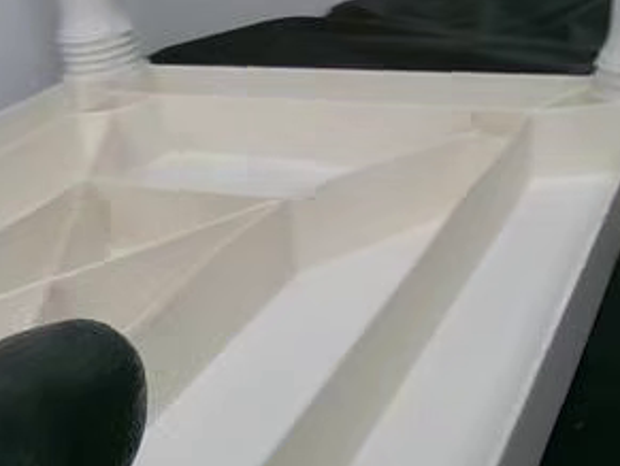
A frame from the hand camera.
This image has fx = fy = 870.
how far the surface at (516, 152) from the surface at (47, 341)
Around 29.7 centimetres
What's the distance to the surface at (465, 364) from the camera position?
Around 25.7 centimetres
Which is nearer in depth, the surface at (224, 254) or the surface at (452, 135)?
The surface at (224, 254)
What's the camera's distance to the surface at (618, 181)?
Around 31.7 centimetres
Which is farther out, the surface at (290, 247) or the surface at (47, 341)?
The surface at (290, 247)
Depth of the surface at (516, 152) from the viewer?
Around 36.3 centimetres
